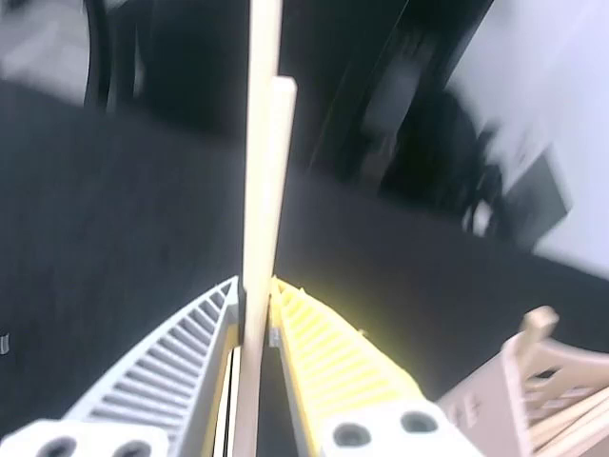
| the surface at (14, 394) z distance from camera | 28.0 cm |
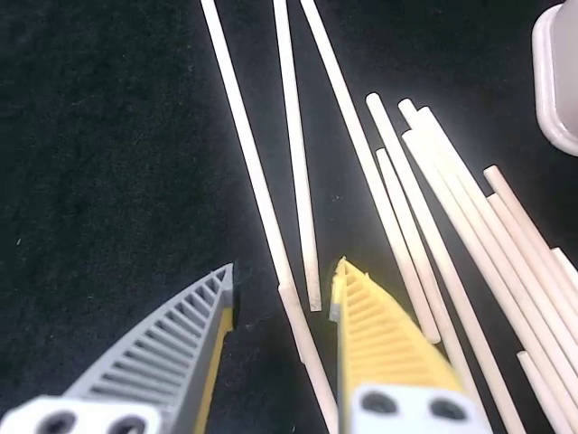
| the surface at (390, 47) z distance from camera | 18.7 cm |
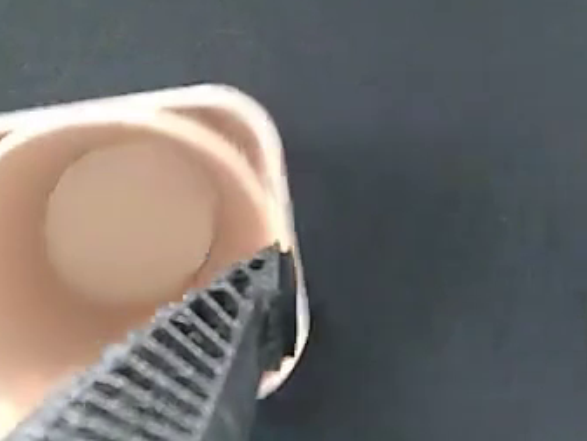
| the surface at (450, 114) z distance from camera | 35.5 cm |
